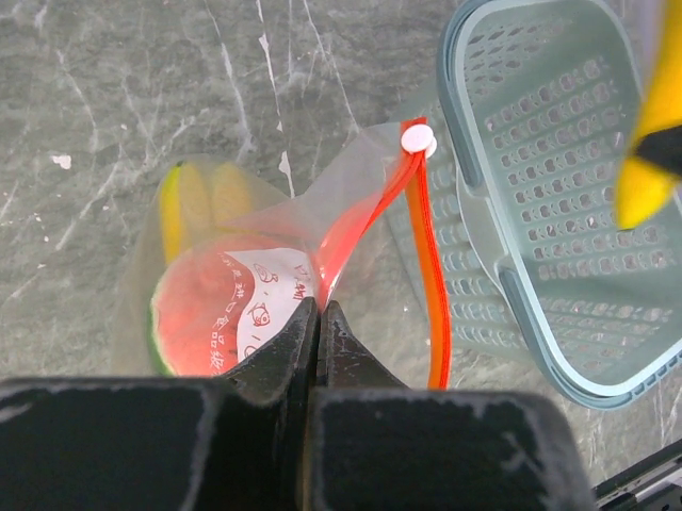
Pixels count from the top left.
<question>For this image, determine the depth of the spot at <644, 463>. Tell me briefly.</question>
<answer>The spot at <644, 463> sits about 539 mm away.</answer>
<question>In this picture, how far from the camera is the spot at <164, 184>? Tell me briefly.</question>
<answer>Depth: 345 mm.</answer>
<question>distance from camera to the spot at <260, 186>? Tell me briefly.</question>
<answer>That's 376 mm.</answer>
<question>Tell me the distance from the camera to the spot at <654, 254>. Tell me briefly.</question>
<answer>Around 366 mm.</answer>
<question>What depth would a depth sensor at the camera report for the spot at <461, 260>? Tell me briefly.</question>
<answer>322 mm.</answer>
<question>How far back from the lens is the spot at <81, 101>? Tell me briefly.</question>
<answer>Looks like 330 mm.</answer>
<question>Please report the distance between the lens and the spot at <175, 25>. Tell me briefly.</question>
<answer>Somewhere near 365 mm.</answer>
